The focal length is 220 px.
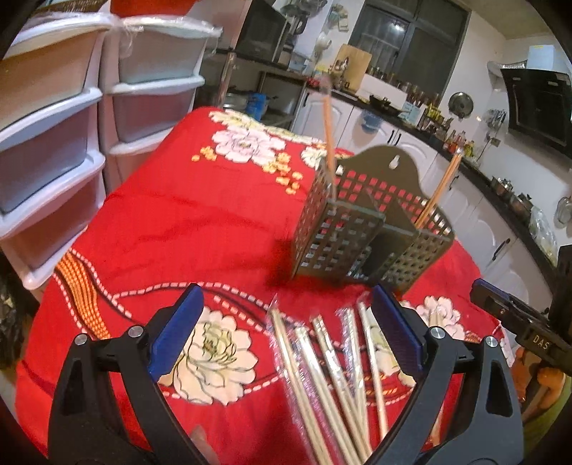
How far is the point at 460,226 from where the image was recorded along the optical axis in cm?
97.4

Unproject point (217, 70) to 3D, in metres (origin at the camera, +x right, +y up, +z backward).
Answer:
(-0.238, 0.557, -0.605)

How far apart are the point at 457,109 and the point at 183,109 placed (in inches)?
97.58

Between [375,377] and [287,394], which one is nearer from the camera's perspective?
[287,394]

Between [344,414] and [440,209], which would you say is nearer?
[344,414]

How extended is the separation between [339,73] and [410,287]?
2063 mm

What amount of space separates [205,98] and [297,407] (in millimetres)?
895

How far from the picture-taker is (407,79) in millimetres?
1653

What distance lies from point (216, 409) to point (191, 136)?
48.0cm

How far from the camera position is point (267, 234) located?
28.1 cm

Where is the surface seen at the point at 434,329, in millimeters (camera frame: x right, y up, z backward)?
(57, -39, -64)

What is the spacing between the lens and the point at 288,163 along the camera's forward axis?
451 mm

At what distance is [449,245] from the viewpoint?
21.2 centimetres

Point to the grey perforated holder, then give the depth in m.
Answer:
(368, 232), 0.205 m

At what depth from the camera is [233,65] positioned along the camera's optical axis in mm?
568

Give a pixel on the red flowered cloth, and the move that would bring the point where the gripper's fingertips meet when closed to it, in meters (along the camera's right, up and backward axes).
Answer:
(200, 221), offset (-0.105, 0.043, -0.130)

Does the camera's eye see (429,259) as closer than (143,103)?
Yes

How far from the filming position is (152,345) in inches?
2.38

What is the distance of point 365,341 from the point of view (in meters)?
0.20
